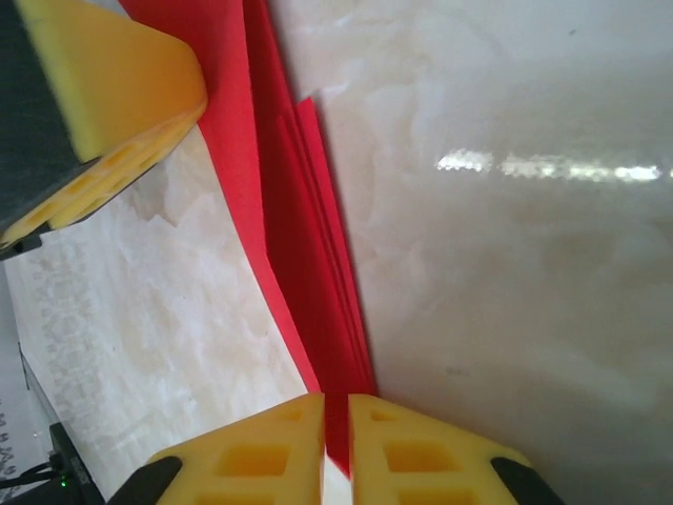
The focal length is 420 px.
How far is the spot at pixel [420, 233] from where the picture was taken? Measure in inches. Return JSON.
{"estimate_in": 3.1}
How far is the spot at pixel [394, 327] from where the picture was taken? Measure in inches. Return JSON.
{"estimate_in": 3.4}
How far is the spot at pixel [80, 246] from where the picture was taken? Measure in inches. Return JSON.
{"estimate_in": 9.9}
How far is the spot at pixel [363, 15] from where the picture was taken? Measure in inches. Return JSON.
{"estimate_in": 3.1}
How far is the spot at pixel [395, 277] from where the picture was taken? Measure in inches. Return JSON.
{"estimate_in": 3.3}
